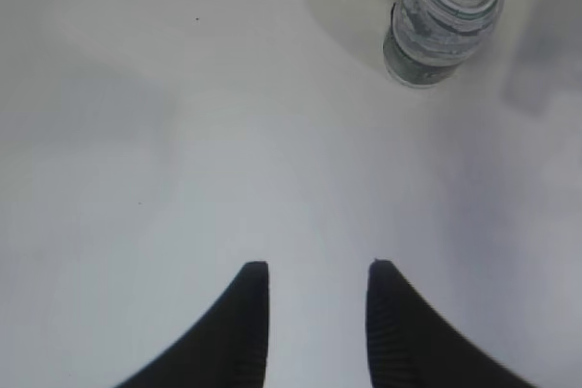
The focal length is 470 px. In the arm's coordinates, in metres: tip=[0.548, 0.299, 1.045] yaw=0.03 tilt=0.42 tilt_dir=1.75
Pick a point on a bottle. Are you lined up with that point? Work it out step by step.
Bottle: pixel (445, 13)
Going straight down, the gripper lands at: (334, 229)
Error right in the picture ~ 0.060 m
Error up in the picture ~ 0.124 m
Picture right, in the arm's axes = (cos(yaw), sin(yaw)) = (cos(0.03), sin(0.03)) = (1.000, 0.030)
Picture up, in the arm's axes = (-sin(yaw), cos(yaw)) = (-0.030, 1.000)
Move = error right * picture right + error up * picture up = 0.060 * (1.000, 0.030) + 0.124 * (-0.030, 1.000) = (0.056, 0.126) m
New position = tip + move = (0.548, 0.299) + (0.056, 0.126) = (0.604, 0.425) m
Length of the move = sqrt(0.056**2 + 0.126**2) = 0.138 m
Lined up (within 0.02 m)? 0.138 >= 0.02, so no
